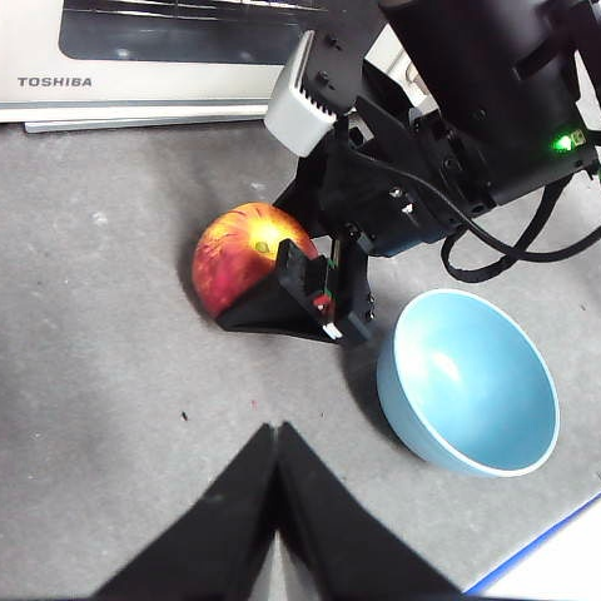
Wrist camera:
Right now, the empty bowl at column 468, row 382 is 313 millimeters from the gripper tips.
The TCP must translate sideways to align with the apple, by 20 millimeters to the left.
The fingertips would draw even with the apple after a forward move of 203 millimeters.
